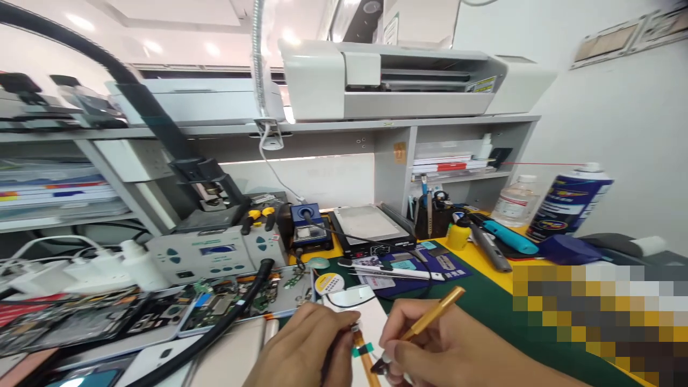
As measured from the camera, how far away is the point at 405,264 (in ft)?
1.09

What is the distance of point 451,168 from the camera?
1.300ft

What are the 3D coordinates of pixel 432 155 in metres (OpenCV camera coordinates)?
(0.213, -0.118, 0.403)

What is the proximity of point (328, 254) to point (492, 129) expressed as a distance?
0.62 meters

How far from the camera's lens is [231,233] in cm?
28.0

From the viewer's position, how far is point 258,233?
0.29 metres

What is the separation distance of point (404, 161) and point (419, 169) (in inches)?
1.73

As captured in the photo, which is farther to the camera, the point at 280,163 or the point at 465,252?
the point at 280,163

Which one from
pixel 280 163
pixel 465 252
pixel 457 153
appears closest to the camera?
pixel 465 252

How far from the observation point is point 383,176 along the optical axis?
0.52 m

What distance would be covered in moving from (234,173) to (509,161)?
746mm

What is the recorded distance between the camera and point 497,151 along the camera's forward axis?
0.47 meters

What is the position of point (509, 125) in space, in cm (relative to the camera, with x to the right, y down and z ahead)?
(43.7, -23.5, 44.8)

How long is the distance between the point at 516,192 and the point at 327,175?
49.8cm

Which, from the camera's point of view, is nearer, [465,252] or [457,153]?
[465,252]

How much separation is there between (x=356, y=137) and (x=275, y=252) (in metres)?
0.44

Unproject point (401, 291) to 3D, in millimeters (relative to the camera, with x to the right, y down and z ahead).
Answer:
(97, 210, 277)

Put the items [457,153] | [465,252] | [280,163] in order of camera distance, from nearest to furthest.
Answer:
1. [465,252]
2. [457,153]
3. [280,163]

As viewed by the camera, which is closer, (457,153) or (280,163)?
(457,153)

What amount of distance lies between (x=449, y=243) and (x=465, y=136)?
1.296 ft

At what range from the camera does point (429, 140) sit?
48.6cm

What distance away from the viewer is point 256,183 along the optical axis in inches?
19.83

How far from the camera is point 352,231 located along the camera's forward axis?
0.38 m
